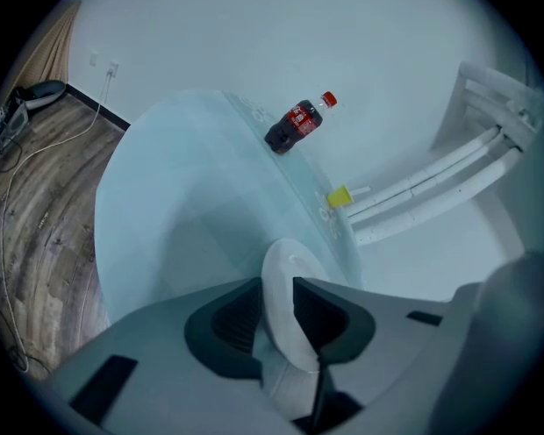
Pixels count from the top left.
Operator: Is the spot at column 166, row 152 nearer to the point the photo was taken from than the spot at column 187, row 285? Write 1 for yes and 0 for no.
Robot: 0
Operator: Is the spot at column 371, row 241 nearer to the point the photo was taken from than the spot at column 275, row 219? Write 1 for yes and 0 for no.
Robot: 0
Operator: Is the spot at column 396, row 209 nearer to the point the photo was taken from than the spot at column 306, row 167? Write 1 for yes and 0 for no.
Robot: 0
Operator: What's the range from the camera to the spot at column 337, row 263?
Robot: 279 millimetres, roughly.
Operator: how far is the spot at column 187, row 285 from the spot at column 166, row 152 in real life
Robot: 110 millimetres
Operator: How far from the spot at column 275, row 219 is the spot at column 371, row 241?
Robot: About 659 millimetres apart.
